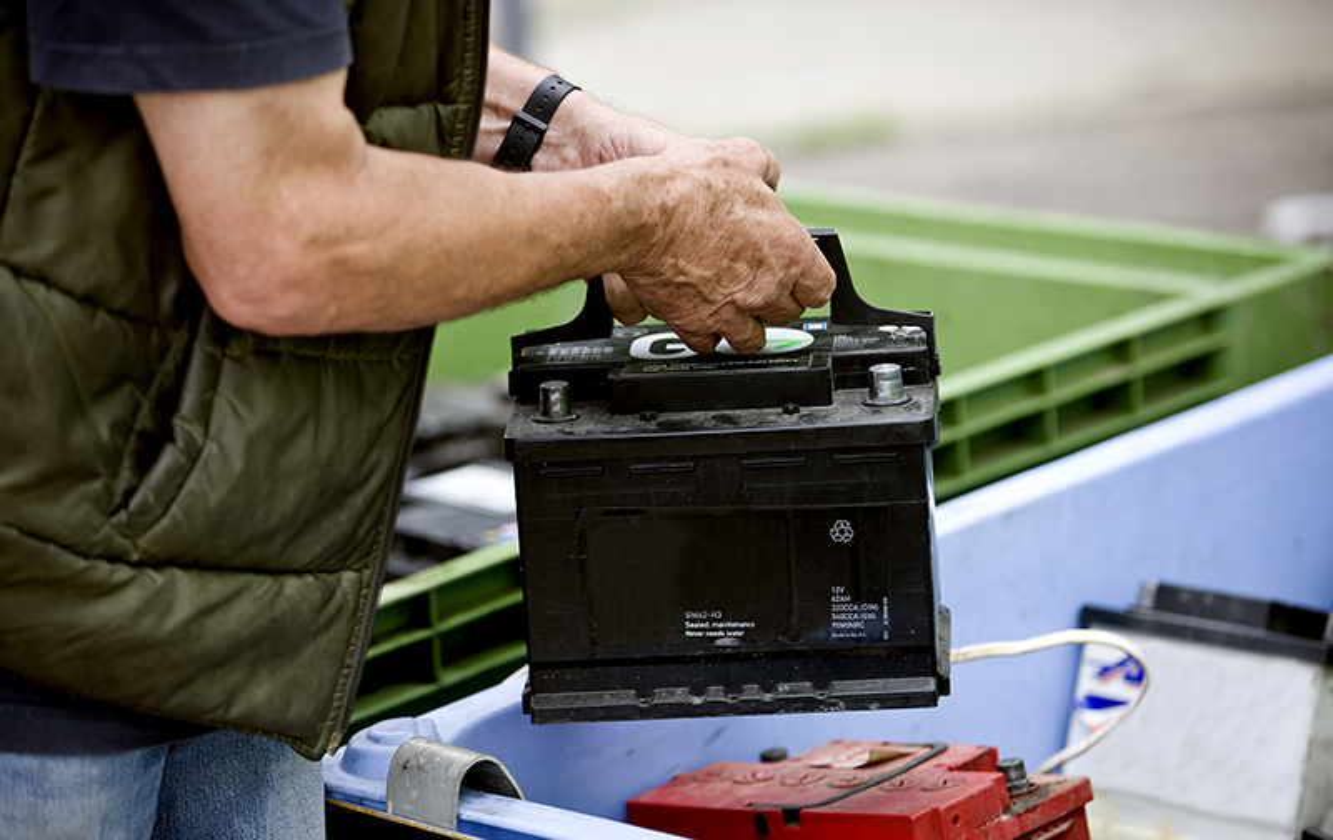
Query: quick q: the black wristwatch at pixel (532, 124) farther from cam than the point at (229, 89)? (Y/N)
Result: Y
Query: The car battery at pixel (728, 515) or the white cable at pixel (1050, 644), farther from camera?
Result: the white cable
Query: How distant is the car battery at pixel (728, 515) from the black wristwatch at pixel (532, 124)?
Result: about 0.26m
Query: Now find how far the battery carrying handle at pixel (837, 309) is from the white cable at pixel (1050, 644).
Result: about 0.30m
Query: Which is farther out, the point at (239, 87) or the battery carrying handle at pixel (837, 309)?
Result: the battery carrying handle at pixel (837, 309)
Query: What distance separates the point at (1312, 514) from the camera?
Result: about 2.06m
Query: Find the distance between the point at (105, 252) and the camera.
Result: about 1.00m
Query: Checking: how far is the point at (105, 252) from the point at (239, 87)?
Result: about 0.11m
